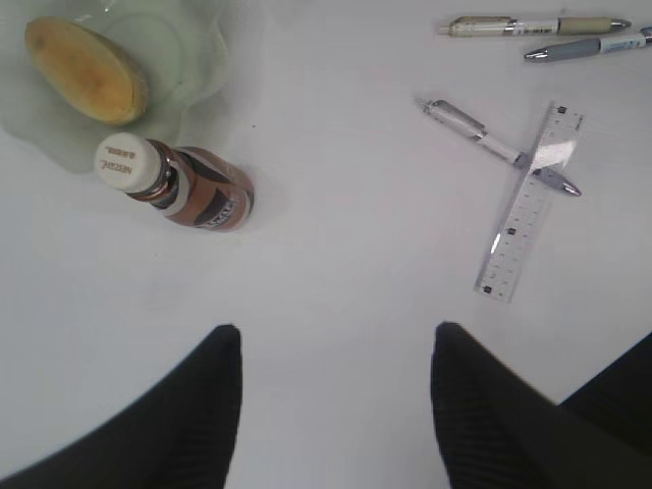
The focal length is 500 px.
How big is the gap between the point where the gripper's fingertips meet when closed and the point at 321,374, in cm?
30.7

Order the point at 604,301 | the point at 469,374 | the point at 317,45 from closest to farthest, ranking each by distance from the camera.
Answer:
the point at 469,374
the point at 604,301
the point at 317,45

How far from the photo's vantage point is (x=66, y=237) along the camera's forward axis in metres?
0.456

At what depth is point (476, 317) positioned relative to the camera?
40.0 centimetres

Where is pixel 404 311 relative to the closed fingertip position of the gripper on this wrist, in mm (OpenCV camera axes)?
(61, 37, 288)

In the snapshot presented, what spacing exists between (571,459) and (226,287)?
15.11 inches

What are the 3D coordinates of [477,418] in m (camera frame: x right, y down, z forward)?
(0.026, 0.034, 0.089)

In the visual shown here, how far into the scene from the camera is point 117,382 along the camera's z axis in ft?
1.444

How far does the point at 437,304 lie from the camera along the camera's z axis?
0.405 meters

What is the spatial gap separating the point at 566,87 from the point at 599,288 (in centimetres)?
16.0

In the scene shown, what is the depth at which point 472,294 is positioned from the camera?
401 millimetres

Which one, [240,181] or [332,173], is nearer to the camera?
[240,181]

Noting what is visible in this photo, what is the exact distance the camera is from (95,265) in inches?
17.73

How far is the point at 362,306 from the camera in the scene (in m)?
0.413

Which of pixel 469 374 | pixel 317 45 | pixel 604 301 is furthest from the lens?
pixel 317 45

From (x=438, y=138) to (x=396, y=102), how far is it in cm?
4.6

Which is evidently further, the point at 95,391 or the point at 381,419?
the point at 95,391

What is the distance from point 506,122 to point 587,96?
0.064 m

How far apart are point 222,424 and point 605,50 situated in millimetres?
416

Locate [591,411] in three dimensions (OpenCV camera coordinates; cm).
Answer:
(20.2, 14.0, 38.5)

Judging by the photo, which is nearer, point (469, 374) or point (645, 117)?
point (469, 374)

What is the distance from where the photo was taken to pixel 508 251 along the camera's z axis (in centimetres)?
39.7

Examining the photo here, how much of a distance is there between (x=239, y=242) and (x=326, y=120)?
0.423 ft

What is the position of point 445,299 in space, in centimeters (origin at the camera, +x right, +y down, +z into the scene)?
(9.6, 5.8, 40.4)

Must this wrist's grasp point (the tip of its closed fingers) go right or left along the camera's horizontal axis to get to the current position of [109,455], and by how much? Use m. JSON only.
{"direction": "left", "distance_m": 0.032}

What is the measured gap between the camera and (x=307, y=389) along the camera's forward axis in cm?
41.5

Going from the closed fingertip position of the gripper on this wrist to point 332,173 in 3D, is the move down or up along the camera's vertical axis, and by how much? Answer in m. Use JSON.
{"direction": "up", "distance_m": 0.077}
